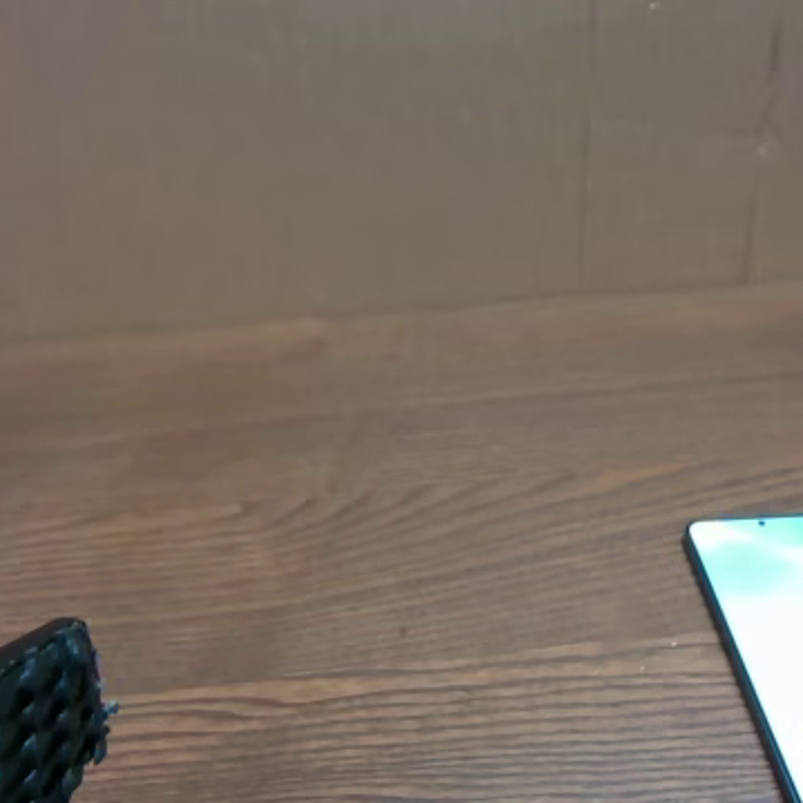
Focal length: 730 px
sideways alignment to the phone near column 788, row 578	15 centimetres right.
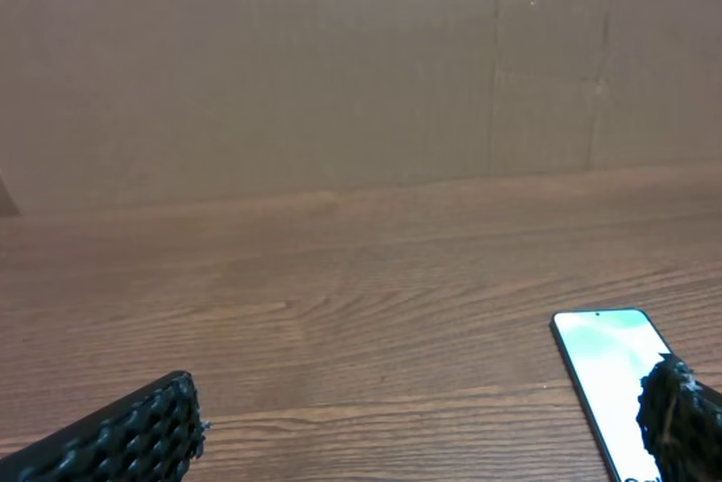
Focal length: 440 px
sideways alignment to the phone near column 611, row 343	15 centimetres right.
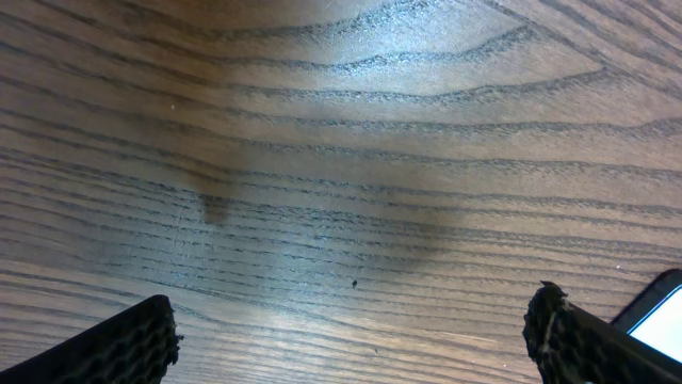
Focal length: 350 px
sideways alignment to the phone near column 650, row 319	15 centimetres right.
